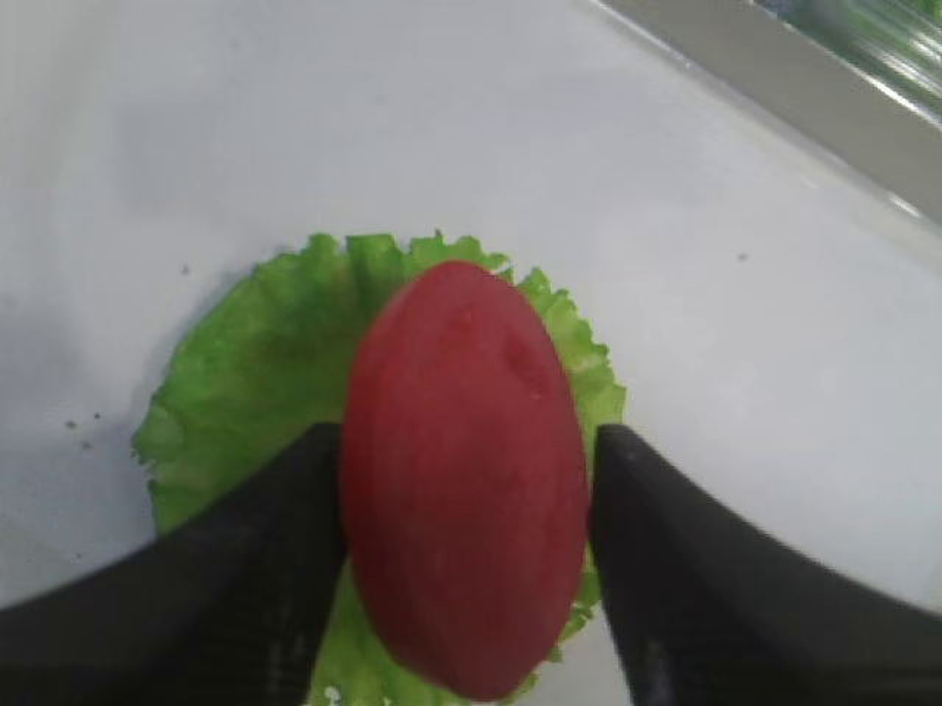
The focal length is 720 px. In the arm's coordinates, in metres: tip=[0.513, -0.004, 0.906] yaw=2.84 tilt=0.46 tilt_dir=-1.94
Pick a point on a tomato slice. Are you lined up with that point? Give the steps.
Tomato slice: at (464, 471)
Where the gripper would land: (472, 478)
Error right in the picture: about -0.002 m
Error up in the picture: about 0.003 m
Picture right, in the arm's axes = (cos(yaw), sin(yaw)) = (cos(2.84), sin(2.84)) = (-0.955, 0.297)
Picture up, in the arm's axes = (-sin(yaw), cos(yaw)) = (-0.297, -0.955)
Move = error right * picture right + error up * picture up = -0.002 * (-0.955, 0.297) + 0.003 * (-0.297, -0.955) = (0.001, -0.003) m
Goal = tip + move = (0.513, -0.004) + (0.001, -0.003) = (0.514, -0.007) m
Length of the move = sqrt(0.001^2 + (-0.003)^2) = 0.003 m
Lined up (within 0.02 m)? 0.003 < 0.02, so yes
